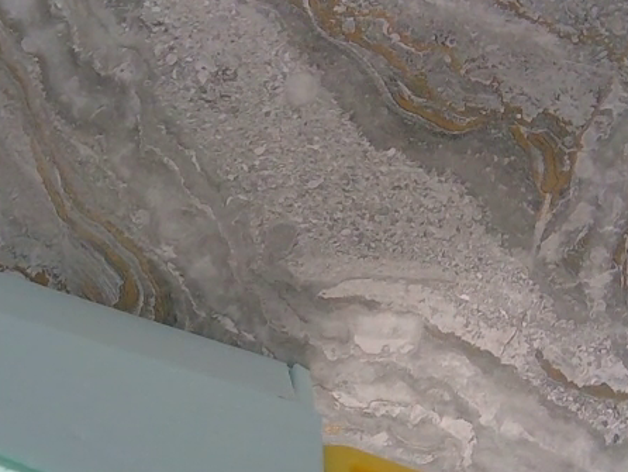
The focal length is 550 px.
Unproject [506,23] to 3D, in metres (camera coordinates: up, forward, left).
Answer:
(0.077, 0.206, -0.070)

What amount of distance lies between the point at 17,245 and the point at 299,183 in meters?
0.103

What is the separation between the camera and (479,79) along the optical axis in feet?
0.669

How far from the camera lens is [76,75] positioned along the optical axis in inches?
7.78

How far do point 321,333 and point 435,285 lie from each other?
44 mm

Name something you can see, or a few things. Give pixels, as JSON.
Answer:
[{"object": "paper box", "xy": [58, 393]}]

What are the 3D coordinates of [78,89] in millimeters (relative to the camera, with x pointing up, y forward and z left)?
(52, 197, 85)

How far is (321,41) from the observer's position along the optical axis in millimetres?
202

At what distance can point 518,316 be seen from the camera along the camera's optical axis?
0.650 feet

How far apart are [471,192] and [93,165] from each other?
136 millimetres

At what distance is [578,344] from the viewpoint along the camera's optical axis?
0.198 metres

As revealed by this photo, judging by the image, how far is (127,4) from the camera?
0.657 ft

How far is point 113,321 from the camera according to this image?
0.584ft

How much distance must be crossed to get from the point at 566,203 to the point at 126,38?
170 mm

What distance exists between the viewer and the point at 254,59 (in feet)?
0.659
